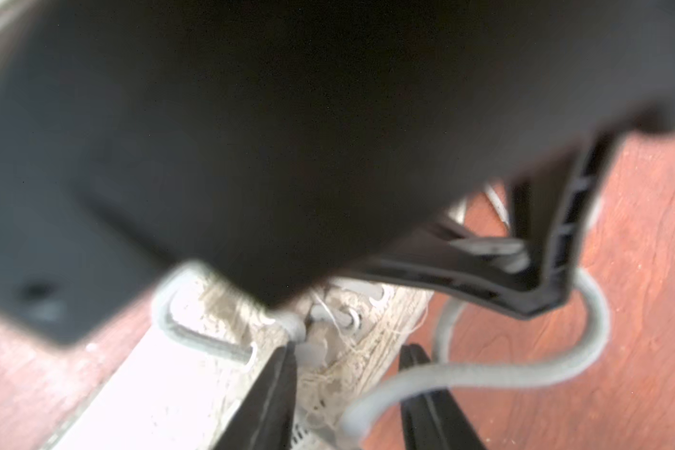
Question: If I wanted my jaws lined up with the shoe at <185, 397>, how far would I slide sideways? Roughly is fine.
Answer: Left by 0.06 meters

